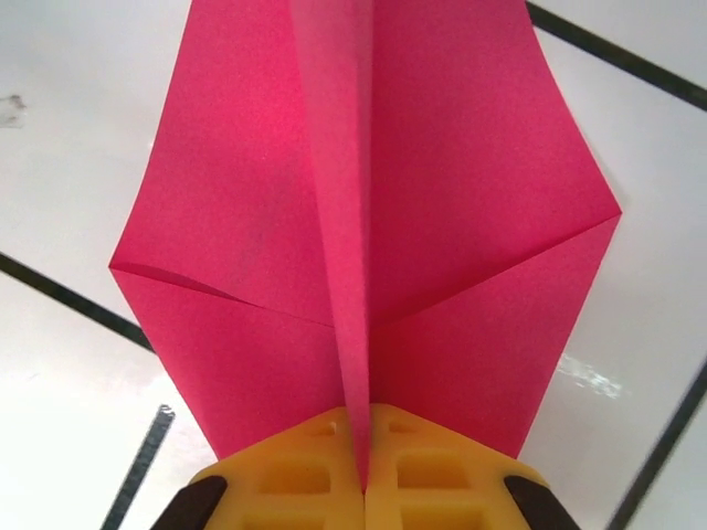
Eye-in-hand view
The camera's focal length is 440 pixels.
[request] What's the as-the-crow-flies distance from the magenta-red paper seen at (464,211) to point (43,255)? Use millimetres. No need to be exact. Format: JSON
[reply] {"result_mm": 94}
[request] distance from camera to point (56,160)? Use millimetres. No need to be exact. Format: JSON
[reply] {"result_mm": 96}
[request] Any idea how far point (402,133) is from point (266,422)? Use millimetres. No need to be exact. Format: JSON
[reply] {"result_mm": 69}
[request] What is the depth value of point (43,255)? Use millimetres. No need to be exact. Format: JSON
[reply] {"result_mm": 98}
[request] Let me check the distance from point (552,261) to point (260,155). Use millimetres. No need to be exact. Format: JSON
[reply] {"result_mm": 65}
